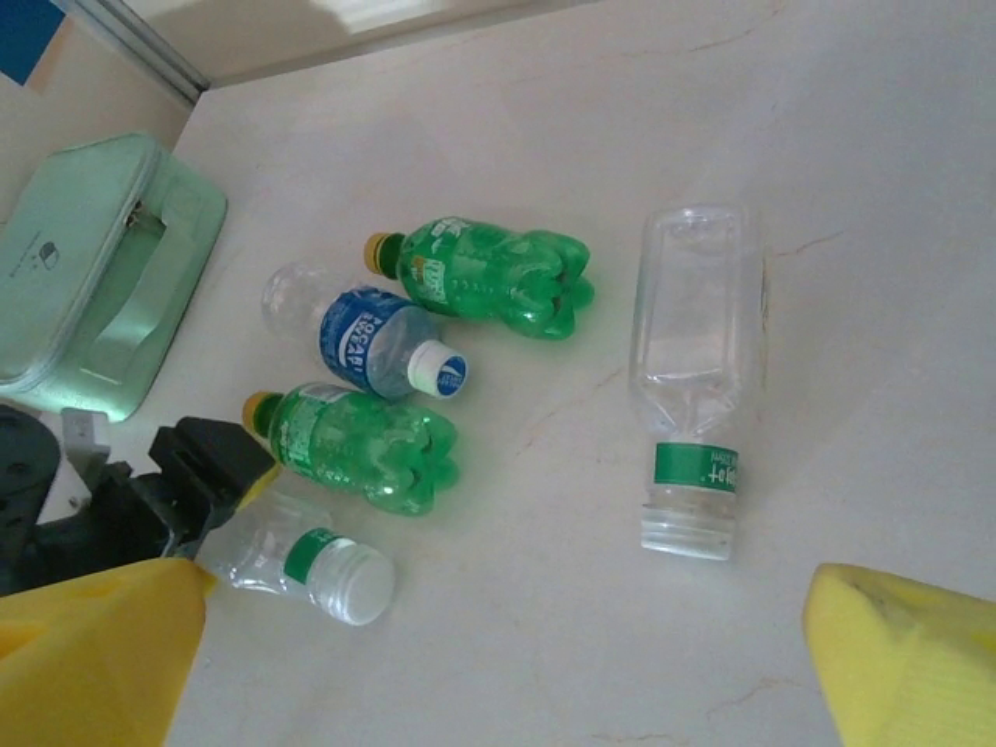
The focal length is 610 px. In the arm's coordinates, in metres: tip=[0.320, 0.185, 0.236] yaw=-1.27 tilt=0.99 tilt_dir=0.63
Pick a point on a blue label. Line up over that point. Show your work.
Blue label: at (361, 312)
Spot straight below the gripper: (714, 642)
Offset right in the image ≈ -0.171 m
Offset up in the image ≈ 0.181 m
Image right, in the arm's axes = (cos(yaw), sin(yaw)) = (cos(-1.27), sin(-1.27)) = (0.296, -0.955)
Image up, in the arm's axes = (-sin(yaw), cos(yaw)) = (0.955, 0.296)
Move = offset right × image right + offset up × image up = -0.171 × (0.296, -0.955) + 0.181 × (0.955, 0.296) = (0.122, 0.217) m
Target = tip + move = (0.320, 0.185) + (0.122, 0.217) = (0.442, 0.402) m
Length of the move = √(0.122² + 0.217²) = 0.249 m
Already lined up (within 0.02 m)? 0.249 ≥ 0.02, so no
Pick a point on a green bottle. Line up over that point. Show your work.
Green bottle: at (461, 268)
Spot straight below the gripper: (714, 642)
Offset right in the image ≈ -0.104 m
Offset up in the image ≈ 0.195 m
Image right, in the arm's axes = (cos(yaw), sin(yaw)) = (cos(-1.27), sin(-1.27)) = (0.296, -0.955)
Image up, in the arm's axes = (-sin(yaw), cos(yaw)) = (0.955, 0.296)
Move = offset right × image right + offset up × image up = -0.104 × (0.296, -0.955) + 0.195 × (0.955, 0.296) = (0.155, 0.157) m
Target = tip + move = (0.320, 0.185) + (0.155, 0.157) = (0.475, 0.342) m
Length of the move = √(0.155² + 0.157²) = 0.221 m
Already lined up (within 0.02 m)? 0.221 ≥ 0.02, so no
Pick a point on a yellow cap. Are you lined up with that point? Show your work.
Yellow cap: at (371, 252)
Spot straight below the gripper: (714, 642)
Offset right in the image ≈ -0.185 m
Offset up in the image ≈ 0.242 m
Image right, in the arm's axes = (cos(yaw), sin(yaw)) = (cos(-1.27), sin(-1.27)) = (0.296, -0.955)
Image up, in the arm's axes = (-sin(yaw), cos(yaw)) = (0.955, 0.296)
Move = offset right × image right + offset up × image up = -0.185 × (0.296, -0.955) + 0.242 × (0.955, 0.296) = (0.176, 0.248) m
Target = tip + move = (0.320, 0.185) + (0.176, 0.248) = (0.496, 0.433) m
Length of the move = √(0.176² + 0.248²) = 0.304 m
Lined up (within 0.02 m)? 0.304 ≥ 0.02, so no
